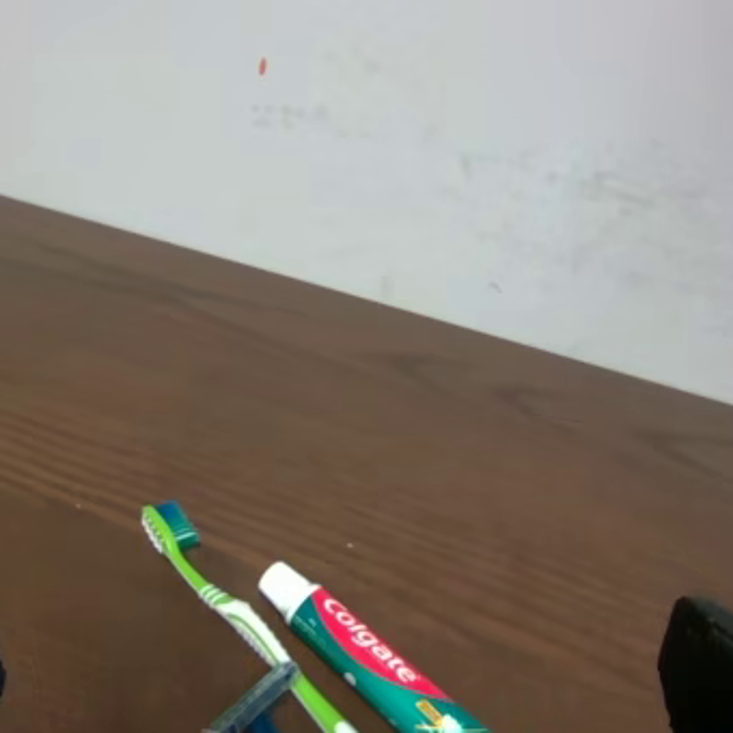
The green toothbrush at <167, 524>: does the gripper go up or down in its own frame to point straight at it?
down

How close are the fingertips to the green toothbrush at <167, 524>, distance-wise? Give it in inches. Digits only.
9.6

